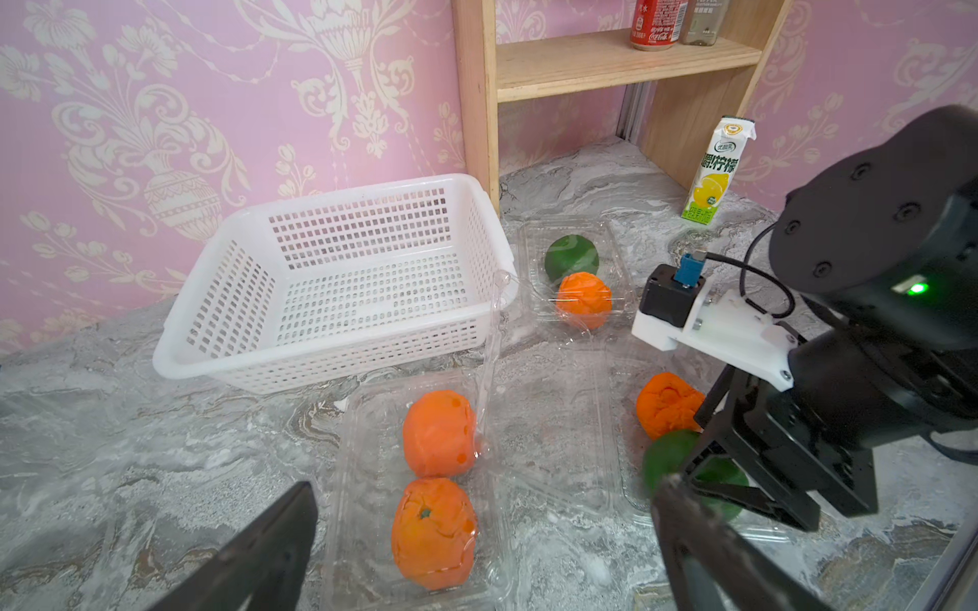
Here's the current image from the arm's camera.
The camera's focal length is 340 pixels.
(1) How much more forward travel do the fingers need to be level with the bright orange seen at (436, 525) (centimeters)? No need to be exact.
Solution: 9 centimetres.
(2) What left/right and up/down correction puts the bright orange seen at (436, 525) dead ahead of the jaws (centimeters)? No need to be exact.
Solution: Left by 4 centimetres, then down by 16 centimetres.
